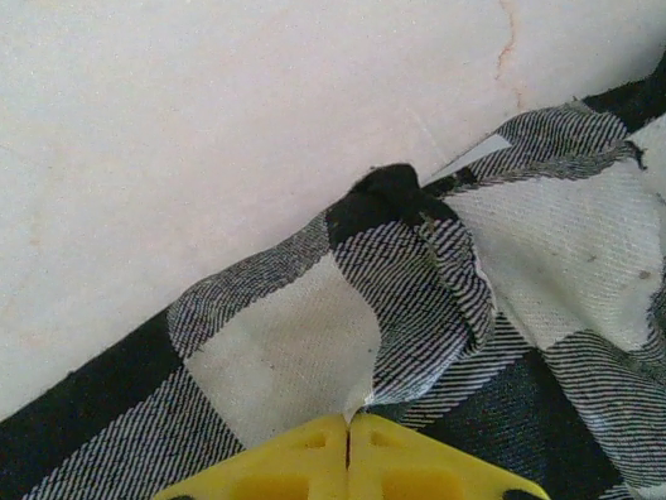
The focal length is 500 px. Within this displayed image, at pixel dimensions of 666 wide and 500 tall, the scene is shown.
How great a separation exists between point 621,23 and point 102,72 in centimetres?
13.2

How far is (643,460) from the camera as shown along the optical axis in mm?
102

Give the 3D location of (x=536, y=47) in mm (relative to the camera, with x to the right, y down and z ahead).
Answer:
(52, -52, 126)

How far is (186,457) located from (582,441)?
8.6 cm

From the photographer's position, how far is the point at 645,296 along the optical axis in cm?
10.5

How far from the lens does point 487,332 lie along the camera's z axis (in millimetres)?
106

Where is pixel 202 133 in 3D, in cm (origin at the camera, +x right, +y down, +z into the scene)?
(-3.2, -2.9, 12.4)

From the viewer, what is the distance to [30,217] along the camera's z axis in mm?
123

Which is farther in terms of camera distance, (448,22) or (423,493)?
(448,22)

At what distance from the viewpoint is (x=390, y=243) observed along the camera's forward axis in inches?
4.26

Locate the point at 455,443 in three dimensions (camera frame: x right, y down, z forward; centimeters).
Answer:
(2.7, 4.2, 10.6)

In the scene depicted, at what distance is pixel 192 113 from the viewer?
12.4 cm

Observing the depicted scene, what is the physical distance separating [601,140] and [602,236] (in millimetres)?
31

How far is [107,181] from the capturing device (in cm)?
12.4

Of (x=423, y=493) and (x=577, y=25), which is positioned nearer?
(x=423, y=493)

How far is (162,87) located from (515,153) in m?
0.089

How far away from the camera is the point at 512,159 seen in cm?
12.0

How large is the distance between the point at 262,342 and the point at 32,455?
0.055 meters

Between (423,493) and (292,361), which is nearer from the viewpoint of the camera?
(423,493)

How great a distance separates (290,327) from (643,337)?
78 millimetres

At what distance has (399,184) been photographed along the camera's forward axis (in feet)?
0.369
